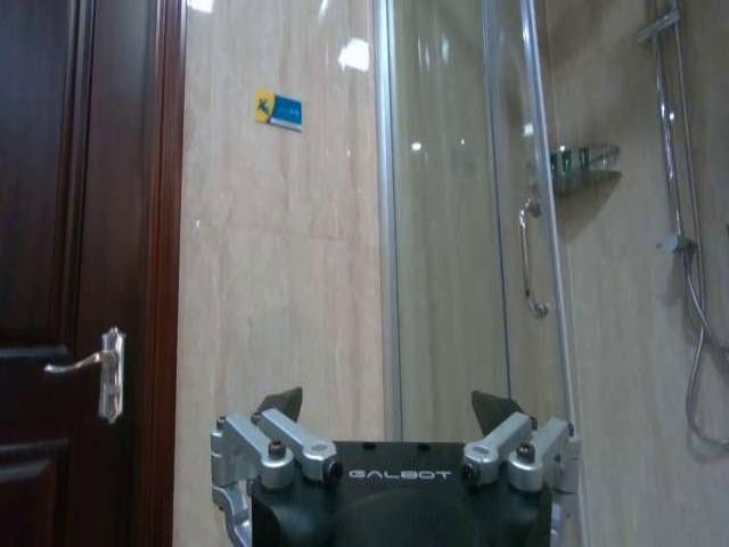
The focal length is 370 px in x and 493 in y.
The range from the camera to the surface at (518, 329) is 26.0 inches.
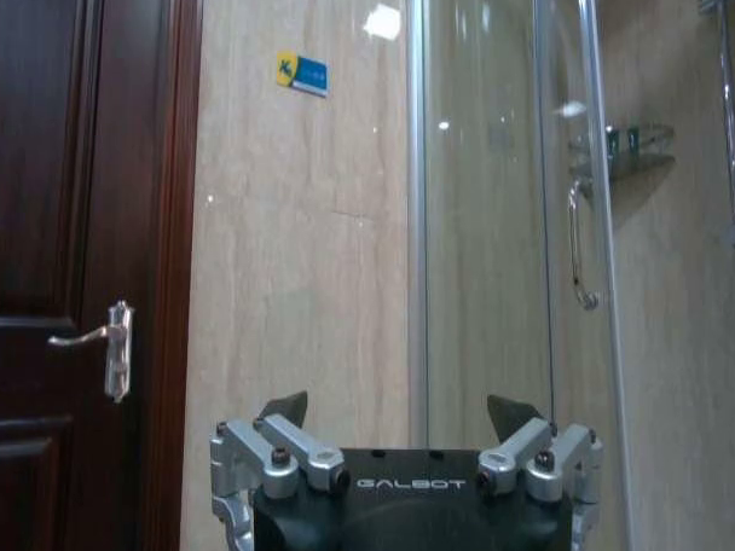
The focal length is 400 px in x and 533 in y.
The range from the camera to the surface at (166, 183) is 29.4 inches.
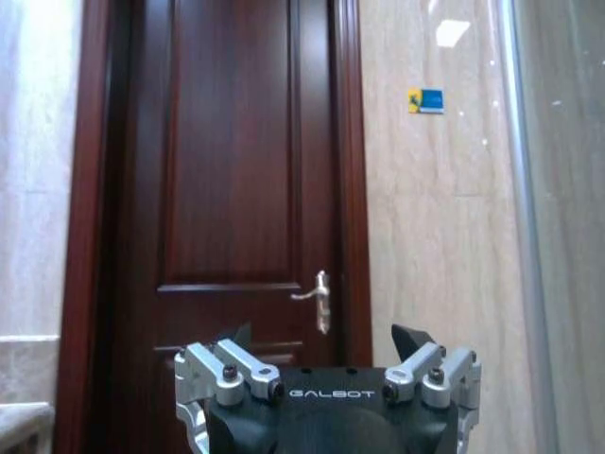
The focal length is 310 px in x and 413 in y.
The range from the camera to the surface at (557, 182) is 37.0 inches.
